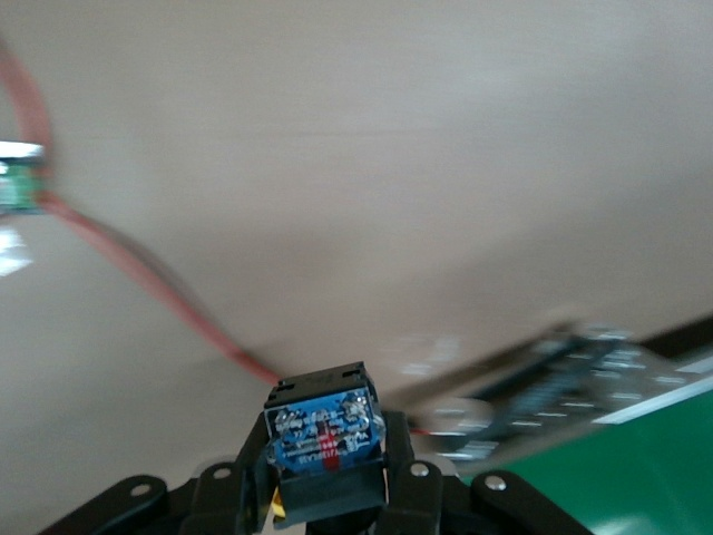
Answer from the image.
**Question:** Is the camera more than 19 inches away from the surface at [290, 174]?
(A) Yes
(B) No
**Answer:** B

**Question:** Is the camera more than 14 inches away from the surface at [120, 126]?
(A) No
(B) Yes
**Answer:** A

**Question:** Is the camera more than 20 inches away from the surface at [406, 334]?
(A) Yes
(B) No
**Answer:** B

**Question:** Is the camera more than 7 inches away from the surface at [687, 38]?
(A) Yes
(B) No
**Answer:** A

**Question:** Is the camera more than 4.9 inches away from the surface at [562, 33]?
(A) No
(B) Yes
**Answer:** B

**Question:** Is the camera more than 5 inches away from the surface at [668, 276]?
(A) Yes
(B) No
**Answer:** A

